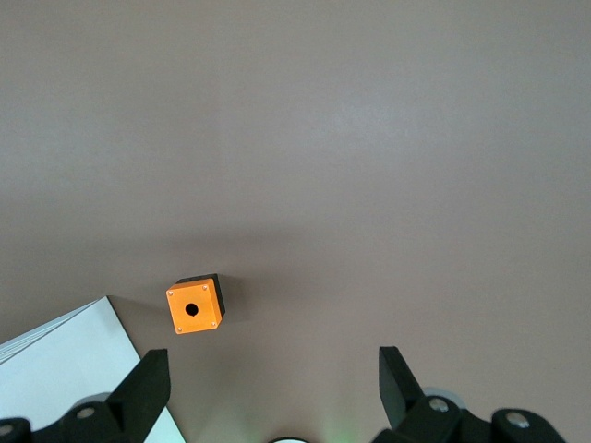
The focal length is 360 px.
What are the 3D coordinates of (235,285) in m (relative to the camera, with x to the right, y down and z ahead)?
(-0.111, 0.113, 0.645)

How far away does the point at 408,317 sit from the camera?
25.41 inches

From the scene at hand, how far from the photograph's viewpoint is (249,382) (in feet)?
2.214

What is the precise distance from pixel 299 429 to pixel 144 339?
13.56 inches

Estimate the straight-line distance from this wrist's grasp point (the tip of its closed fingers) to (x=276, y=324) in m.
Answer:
0.508

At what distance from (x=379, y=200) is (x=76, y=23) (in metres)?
0.585

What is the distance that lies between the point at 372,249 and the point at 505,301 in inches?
10.19

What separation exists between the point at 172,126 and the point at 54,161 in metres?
0.221

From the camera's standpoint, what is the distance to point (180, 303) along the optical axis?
0.587m

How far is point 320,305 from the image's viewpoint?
0.647 metres

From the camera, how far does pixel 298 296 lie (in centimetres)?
64.5

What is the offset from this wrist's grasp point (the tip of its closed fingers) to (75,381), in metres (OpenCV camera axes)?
(-0.302, 0.164, 0.334)

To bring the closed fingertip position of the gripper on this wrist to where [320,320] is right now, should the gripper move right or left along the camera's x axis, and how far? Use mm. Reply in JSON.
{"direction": "right", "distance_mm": 53}

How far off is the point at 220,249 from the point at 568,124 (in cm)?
62.4

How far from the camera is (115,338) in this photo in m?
0.624

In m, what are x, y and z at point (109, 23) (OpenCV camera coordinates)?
(-0.310, -0.329, 0.582)

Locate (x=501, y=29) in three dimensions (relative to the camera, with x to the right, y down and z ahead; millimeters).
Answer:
(326, -310, 565)

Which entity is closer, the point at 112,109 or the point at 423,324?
the point at 112,109

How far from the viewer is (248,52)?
22.94 inches

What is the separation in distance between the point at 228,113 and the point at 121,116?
18.5cm

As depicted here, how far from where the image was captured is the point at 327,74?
0.584 meters

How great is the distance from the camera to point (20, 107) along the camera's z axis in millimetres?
607

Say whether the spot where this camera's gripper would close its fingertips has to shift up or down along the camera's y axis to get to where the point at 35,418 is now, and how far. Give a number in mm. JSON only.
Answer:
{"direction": "down", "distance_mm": 172}

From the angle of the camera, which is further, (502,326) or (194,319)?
(502,326)

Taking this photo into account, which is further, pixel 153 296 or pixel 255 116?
pixel 153 296
